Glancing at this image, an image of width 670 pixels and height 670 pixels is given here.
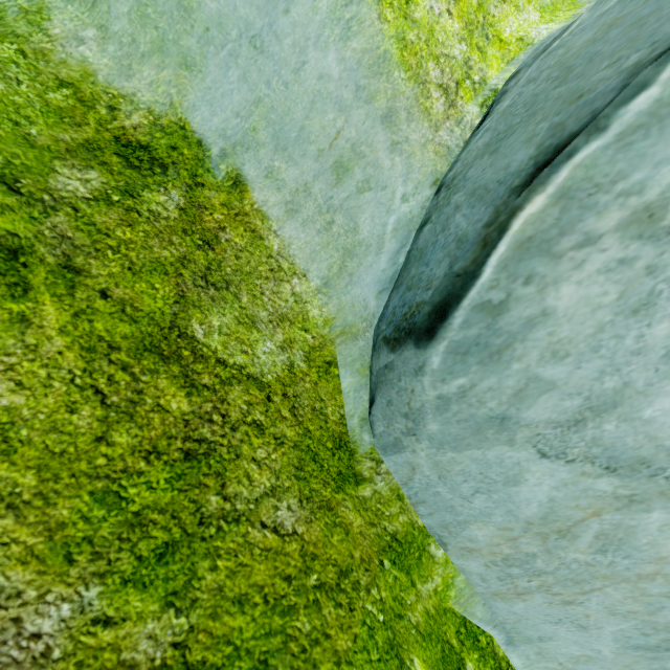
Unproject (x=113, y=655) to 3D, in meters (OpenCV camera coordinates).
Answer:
(-0.40, 0.57, 0.60)

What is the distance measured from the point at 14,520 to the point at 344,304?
3.07 feet

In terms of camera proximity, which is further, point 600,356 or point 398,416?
point 398,416

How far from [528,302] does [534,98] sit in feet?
1.96

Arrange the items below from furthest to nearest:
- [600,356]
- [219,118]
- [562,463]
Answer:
[219,118] → [562,463] → [600,356]

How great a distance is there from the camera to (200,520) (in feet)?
2.41

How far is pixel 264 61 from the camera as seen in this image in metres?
0.94

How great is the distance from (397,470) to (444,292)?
563 mm

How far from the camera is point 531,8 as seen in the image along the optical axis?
1.27 metres

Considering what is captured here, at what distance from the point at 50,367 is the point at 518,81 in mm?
1521

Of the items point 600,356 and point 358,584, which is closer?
point 600,356

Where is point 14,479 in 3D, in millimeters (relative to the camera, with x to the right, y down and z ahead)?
(-587, 265, 613)

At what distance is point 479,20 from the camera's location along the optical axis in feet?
3.82

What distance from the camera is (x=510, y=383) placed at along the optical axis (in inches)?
30.8

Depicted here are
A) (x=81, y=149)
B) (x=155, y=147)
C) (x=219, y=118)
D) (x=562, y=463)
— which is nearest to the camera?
(x=562, y=463)

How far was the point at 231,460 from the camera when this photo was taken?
2.65 ft

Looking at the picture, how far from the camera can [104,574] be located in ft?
2.06

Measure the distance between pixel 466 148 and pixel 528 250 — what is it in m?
0.55

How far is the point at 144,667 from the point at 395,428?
0.72m

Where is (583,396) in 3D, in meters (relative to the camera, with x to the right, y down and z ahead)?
(0.55, 0.13, 0.74)

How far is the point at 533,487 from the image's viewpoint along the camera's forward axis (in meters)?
0.83

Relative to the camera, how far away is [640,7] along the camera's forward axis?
0.79 m

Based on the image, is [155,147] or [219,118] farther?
[219,118]
